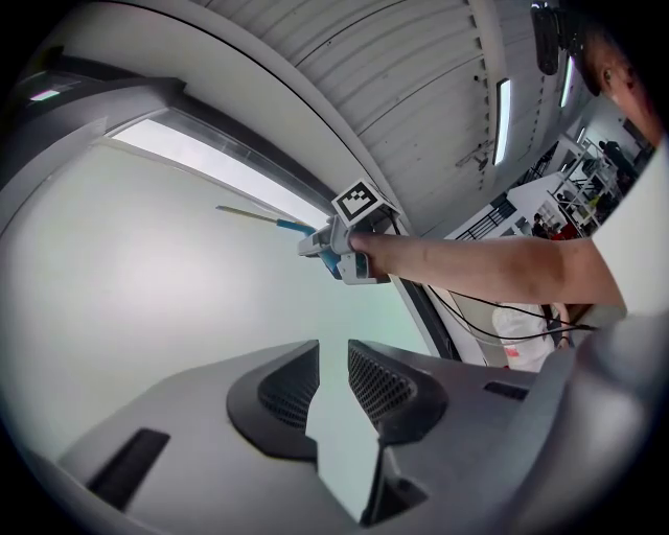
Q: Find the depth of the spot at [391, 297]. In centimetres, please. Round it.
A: 92 centimetres
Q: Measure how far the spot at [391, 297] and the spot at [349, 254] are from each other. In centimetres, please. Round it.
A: 78 centimetres
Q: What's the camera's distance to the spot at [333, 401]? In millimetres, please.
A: 249 millimetres
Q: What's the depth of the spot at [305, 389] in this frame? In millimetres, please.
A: 81 millimetres
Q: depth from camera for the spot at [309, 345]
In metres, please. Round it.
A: 0.09 metres
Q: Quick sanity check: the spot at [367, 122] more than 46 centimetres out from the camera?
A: yes
